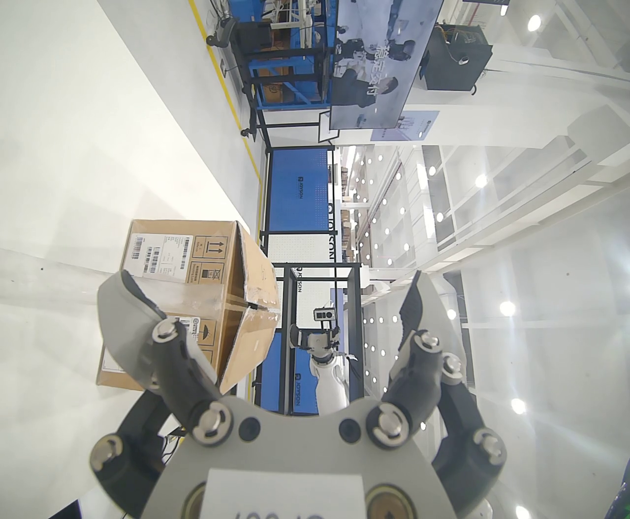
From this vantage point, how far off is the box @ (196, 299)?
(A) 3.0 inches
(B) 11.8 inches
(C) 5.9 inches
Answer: (B) 11.8 inches
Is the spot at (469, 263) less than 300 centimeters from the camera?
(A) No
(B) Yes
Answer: (A) No
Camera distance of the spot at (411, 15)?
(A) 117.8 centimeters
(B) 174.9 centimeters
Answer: (B) 174.9 centimeters
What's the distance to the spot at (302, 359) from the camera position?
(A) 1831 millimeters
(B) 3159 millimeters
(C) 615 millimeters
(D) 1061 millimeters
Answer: (B) 3159 millimeters
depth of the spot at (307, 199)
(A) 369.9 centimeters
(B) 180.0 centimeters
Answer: (A) 369.9 centimeters
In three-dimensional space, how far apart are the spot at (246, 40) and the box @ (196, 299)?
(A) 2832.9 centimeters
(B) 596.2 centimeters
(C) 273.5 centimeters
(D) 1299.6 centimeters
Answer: (C) 273.5 centimeters
